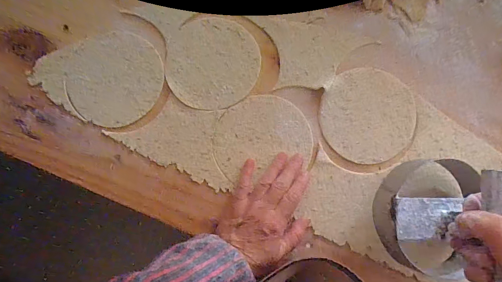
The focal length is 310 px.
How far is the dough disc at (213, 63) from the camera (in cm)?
44.9
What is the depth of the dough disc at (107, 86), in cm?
45.3
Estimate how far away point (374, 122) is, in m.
0.44
